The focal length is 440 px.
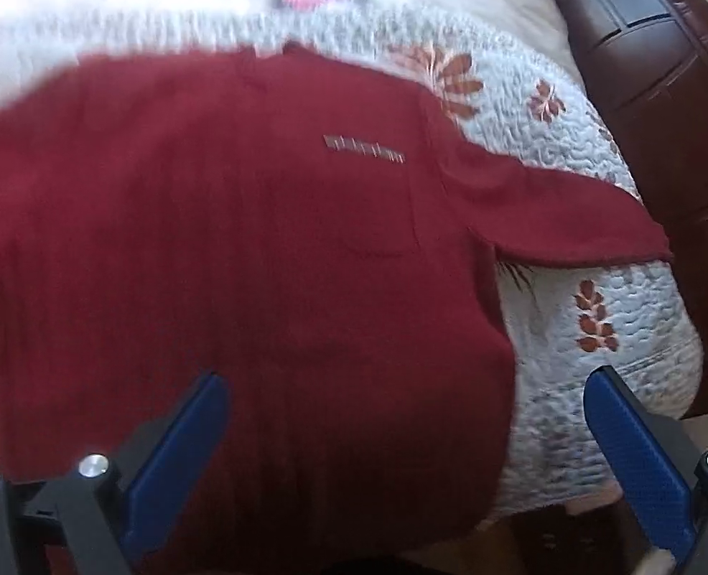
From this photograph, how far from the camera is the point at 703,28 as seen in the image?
0.695 meters

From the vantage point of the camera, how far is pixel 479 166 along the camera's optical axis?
0.521 m

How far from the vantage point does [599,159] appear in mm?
596

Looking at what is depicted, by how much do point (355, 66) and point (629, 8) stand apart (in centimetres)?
100.9

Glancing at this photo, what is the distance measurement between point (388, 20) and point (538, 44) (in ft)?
1.922

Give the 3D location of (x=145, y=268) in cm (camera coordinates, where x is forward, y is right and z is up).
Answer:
(30.0, -15.5, 1.1)

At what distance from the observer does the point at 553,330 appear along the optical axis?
20.32 inches

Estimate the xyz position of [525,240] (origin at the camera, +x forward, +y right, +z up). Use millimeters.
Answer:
(508, 209, 55)

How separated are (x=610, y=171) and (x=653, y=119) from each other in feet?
1.578

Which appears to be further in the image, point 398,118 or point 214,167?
point 398,118

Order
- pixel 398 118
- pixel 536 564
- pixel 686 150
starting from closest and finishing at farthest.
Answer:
pixel 398 118
pixel 686 150
pixel 536 564

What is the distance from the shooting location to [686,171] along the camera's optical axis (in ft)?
2.603

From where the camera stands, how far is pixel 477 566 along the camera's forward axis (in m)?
1.190

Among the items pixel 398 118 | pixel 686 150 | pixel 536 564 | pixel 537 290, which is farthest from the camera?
pixel 536 564

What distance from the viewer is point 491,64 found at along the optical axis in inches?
22.77

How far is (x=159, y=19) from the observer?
1.526 ft

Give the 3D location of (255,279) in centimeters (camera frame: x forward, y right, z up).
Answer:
(32.6, -7.4, 0.5)

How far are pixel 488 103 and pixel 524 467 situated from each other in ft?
1.628

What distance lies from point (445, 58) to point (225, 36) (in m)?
0.314

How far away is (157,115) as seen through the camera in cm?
30.4

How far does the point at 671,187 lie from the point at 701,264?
0.663ft

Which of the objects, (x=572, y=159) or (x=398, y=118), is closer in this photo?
(x=398, y=118)

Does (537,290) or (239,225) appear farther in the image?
(537,290)
